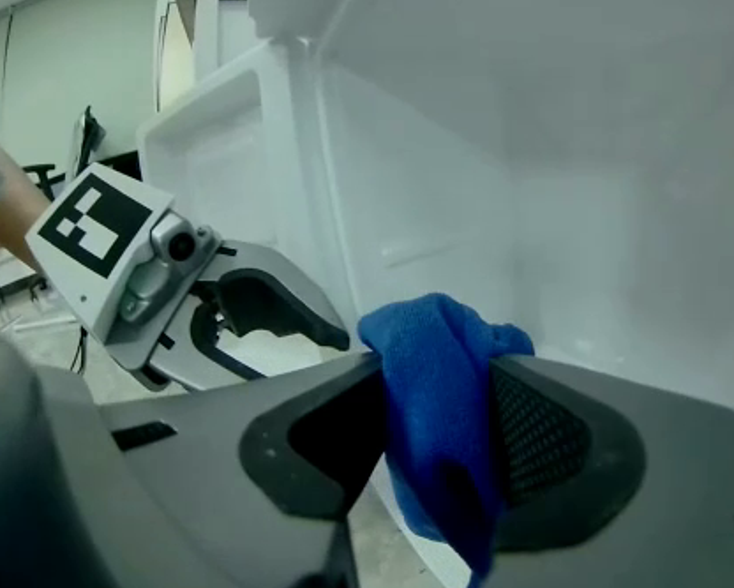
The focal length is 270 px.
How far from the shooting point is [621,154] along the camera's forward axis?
0.111 metres

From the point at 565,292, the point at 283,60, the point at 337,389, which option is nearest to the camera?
the point at 337,389

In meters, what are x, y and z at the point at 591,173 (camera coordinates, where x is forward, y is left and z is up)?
(0.139, -0.166, 0.084)

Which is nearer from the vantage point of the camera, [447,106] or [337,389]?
[337,389]

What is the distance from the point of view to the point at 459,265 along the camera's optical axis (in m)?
0.217

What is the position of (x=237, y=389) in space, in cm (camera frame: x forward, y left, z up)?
(8.2, 4.0, -3.0)

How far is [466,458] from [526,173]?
0.716 ft

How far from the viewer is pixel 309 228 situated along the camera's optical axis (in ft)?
0.644

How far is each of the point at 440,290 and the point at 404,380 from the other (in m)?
0.126

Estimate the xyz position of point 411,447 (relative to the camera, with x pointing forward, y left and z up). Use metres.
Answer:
(0.100, -0.015, -0.060)

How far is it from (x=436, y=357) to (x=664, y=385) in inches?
8.07

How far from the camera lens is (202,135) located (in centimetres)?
24.9

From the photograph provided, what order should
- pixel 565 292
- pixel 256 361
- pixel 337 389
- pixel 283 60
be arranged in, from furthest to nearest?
pixel 256 361 → pixel 565 292 → pixel 283 60 → pixel 337 389

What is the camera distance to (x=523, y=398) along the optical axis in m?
0.080

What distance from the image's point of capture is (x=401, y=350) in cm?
10.8

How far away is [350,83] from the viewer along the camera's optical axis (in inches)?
5.57

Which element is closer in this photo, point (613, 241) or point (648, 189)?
point (648, 189)

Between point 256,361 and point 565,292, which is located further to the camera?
point 256,361

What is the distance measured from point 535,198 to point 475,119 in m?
0.090

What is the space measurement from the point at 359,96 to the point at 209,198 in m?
0.235

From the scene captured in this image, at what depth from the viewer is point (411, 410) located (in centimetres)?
10.3

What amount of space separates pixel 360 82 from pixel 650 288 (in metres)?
0.256

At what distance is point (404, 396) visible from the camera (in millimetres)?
106
